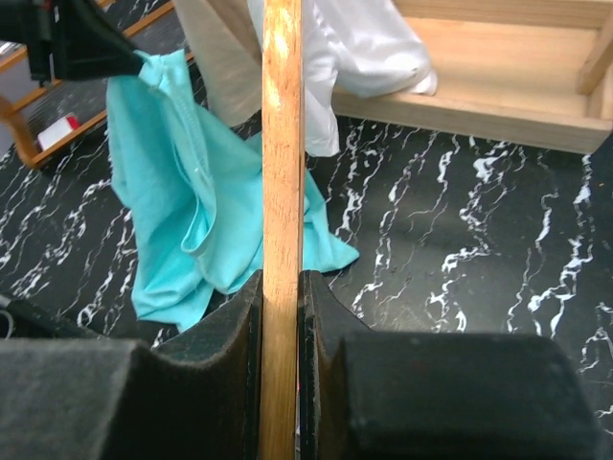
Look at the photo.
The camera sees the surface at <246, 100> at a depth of 0.445 m.
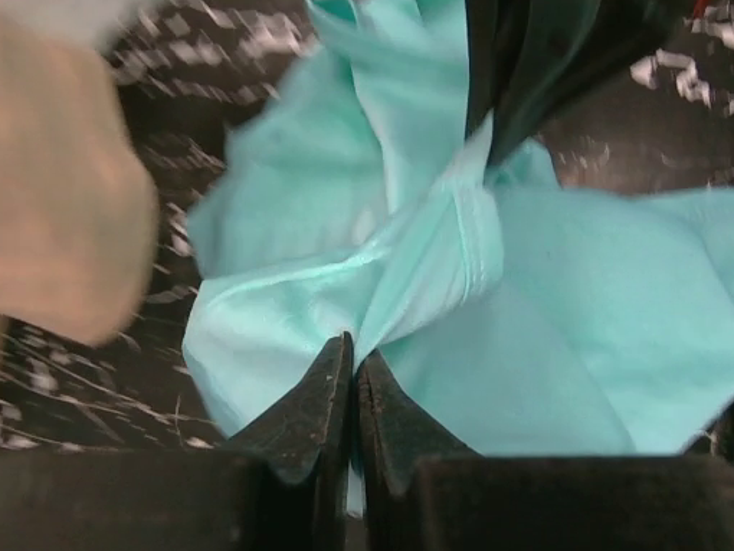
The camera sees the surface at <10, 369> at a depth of 0.358 m.
